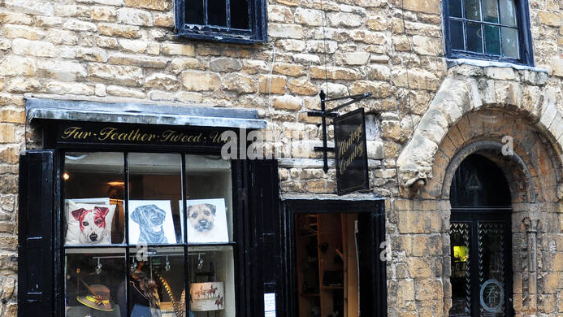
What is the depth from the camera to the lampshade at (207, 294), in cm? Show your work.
Edges: (190, 296), (224, 296)
Real size parallel to the image plane: about 32.3 cm
Apparent size = 224 - 190 = 34 px
Focal length: about 750 px
Distance from the camera = focal length * real size / apparent size = 750 * 32.3 / 34 = 712.5 cm
